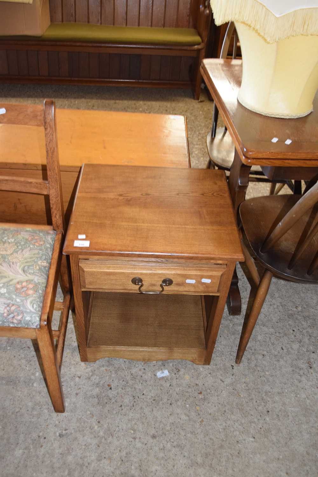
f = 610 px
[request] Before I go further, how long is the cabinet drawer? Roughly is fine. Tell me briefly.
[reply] It's about 0.4m long.
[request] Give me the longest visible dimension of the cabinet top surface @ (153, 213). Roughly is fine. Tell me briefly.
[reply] Best guess, 0.5m.
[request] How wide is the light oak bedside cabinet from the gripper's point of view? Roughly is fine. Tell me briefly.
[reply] It's about 0.6m across.
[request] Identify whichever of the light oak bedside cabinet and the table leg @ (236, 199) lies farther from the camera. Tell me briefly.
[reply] Farther: the table leg
